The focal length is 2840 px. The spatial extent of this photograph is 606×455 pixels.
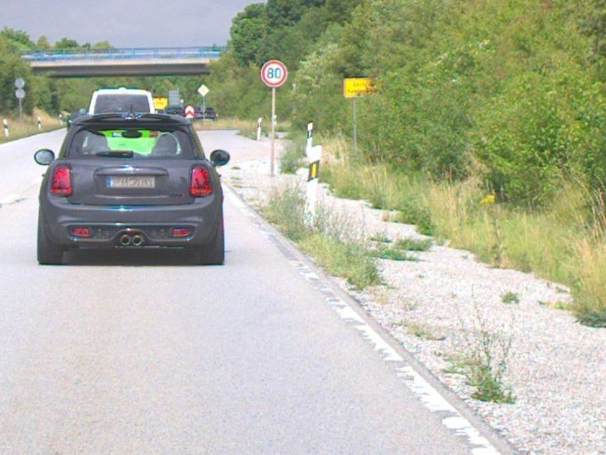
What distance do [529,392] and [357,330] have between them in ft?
12.4

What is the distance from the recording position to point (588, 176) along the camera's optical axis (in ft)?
123

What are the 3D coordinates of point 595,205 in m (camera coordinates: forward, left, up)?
(36.00, -3.69, 0.27)

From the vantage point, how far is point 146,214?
25028 mm

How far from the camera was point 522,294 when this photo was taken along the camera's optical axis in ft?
83.2

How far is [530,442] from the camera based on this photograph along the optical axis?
13.2m

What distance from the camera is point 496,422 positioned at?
46.2 ft

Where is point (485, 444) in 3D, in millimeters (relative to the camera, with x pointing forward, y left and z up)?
(12919, -825, -972)

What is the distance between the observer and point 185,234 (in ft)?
81.9

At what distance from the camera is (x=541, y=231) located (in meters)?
34.2

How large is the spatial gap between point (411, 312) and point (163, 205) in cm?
411

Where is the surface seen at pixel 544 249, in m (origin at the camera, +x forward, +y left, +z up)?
(32.39, -2.74, -0.25)

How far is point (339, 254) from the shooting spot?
2842cm

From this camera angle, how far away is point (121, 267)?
87.0 ft
